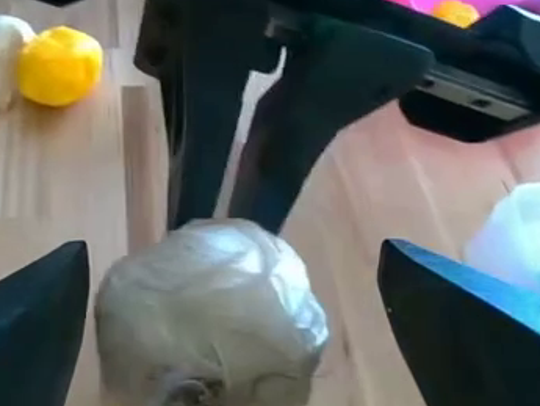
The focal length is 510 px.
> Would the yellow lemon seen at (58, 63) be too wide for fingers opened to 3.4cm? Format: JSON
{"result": true}
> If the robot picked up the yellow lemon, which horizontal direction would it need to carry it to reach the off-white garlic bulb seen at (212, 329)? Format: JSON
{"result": "right"}
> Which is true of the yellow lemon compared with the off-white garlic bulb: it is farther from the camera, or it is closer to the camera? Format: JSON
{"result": "farther"}
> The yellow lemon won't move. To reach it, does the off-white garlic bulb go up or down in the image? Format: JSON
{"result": "up"}
